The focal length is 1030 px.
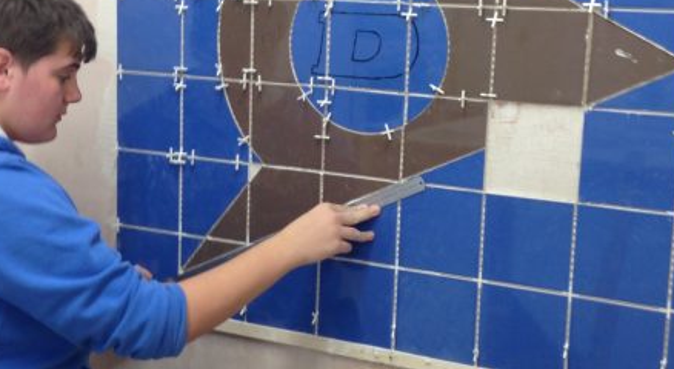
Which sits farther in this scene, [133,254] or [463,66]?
[133,254]

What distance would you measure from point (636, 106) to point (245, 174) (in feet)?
1.89

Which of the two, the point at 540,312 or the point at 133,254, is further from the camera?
the point at 133,254

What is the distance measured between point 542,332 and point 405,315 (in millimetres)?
198

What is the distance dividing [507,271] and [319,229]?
26 cm

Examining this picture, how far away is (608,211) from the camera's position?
4.42ft

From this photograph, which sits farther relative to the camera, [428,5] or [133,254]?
[133,254]

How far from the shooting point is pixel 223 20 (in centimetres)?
155

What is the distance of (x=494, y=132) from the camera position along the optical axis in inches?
55.0

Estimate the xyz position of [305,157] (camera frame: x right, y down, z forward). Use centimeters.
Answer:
(-5, -4, 151)

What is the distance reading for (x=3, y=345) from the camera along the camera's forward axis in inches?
52.5

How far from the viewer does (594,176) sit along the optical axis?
135cm

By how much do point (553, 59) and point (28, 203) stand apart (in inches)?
27.1

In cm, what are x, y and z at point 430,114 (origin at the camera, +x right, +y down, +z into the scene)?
(13, -10, 143)

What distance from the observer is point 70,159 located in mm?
1736

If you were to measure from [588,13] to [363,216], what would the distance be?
413 millimetres

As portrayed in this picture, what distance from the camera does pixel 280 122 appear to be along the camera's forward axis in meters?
1.53

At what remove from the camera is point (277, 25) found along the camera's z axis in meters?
1.51

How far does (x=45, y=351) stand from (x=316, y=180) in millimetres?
450

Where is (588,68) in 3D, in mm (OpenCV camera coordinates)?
(318, -147, 1326)

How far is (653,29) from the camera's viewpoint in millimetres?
1289
